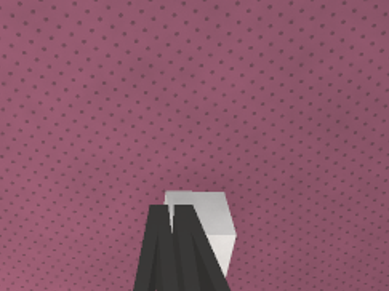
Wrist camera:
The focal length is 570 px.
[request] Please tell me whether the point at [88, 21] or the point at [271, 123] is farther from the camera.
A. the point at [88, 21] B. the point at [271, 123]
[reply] B
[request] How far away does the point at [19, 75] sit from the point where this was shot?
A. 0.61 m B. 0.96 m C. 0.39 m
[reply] C
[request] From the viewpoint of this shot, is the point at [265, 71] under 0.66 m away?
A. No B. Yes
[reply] B
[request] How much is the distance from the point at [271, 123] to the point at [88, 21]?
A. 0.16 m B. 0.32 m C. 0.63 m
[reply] A
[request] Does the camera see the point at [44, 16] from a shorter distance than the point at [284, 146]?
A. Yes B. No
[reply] A
